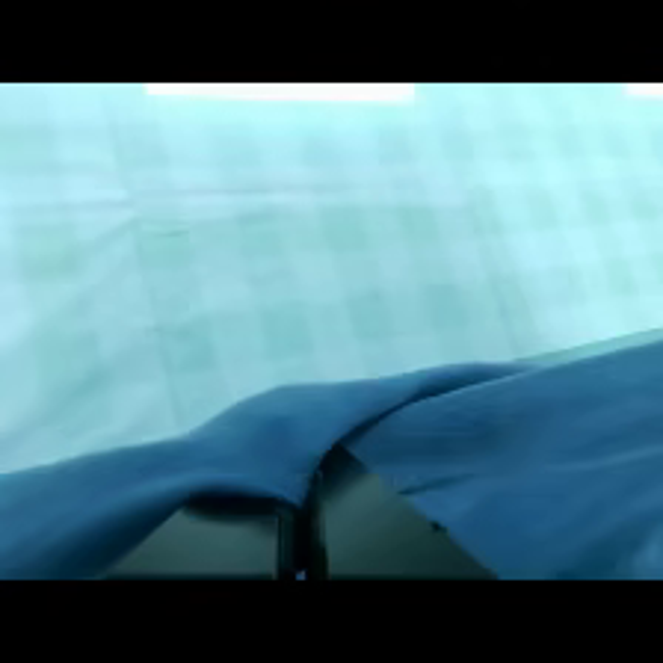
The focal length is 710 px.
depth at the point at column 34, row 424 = 0.43 m
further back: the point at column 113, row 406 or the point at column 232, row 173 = the point at column 232, row 173
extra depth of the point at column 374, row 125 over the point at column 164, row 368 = 0.17 m
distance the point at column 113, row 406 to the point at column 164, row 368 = 0.04 m
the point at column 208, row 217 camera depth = 0.54 m
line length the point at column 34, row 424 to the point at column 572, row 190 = 0.57 m
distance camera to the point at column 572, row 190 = 0.74 m
